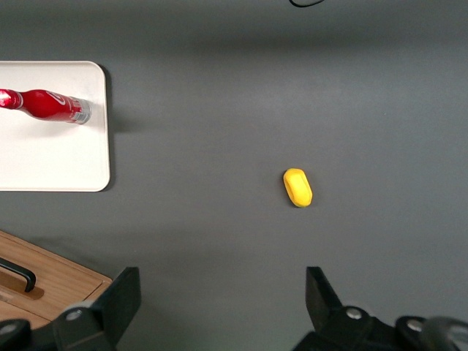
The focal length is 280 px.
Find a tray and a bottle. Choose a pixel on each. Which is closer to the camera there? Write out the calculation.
Tray: pixel (58, 157), depth ≈ 58.1 cm
Bottle: pixel (47, 104), depth ≈ 46.0 cm
Comparison: 46.0 < 58.1
Closer: bottle
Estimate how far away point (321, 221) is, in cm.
59.7
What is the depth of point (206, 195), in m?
0.59
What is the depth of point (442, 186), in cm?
58.8
